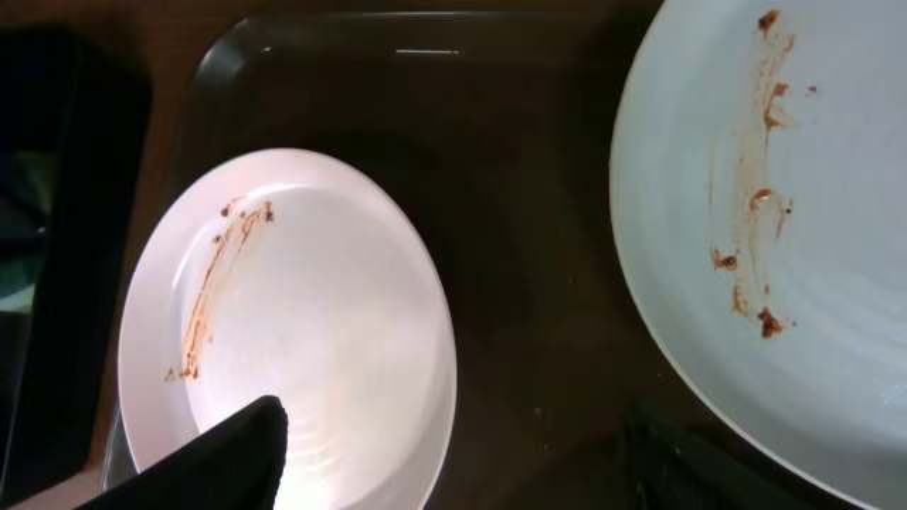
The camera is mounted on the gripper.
Q: How far away from the fingertips is the dark brown tray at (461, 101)?
A: The distance from the fingertips to the dark brown tray is 142 mm.
